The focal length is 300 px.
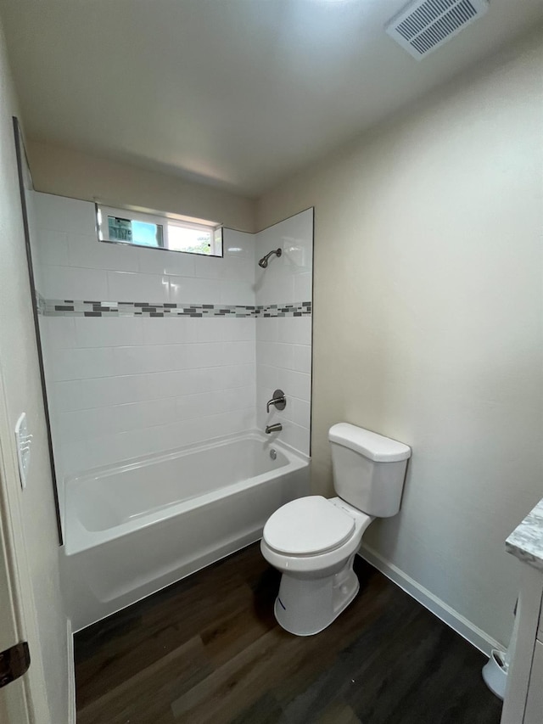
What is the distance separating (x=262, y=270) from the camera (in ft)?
7.72

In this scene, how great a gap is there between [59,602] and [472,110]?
2412 millimetres

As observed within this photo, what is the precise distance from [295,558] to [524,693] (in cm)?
75

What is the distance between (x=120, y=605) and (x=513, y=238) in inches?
91.3

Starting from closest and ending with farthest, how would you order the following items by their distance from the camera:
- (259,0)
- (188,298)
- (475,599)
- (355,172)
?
(259,0) < (475,599) < (355,172) < (188,298)

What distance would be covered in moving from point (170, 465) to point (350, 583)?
1.33 m

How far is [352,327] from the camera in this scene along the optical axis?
169 cm

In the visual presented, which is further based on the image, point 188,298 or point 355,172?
point 188,298

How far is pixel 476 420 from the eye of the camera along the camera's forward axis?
1.22m

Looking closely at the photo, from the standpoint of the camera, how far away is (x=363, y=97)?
4.26 feet

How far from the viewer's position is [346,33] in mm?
1009

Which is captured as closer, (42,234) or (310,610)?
(310,610)

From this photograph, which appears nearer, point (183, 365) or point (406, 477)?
point (406, 477)

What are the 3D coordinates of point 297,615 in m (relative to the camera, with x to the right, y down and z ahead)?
(0.12, 1.13, 1.34)

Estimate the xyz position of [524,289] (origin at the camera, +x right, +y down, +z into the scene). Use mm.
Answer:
(899, -256, 1060)

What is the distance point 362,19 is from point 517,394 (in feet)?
4.50

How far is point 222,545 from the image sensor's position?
5.72 feet

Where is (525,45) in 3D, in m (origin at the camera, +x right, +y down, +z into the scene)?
(0.86, -1.07, 1.01)

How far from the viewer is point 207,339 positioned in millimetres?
2271

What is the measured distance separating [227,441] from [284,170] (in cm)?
198

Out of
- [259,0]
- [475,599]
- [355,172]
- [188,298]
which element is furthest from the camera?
[188,298]

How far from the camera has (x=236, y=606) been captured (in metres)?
1.46

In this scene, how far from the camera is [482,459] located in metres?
1.21
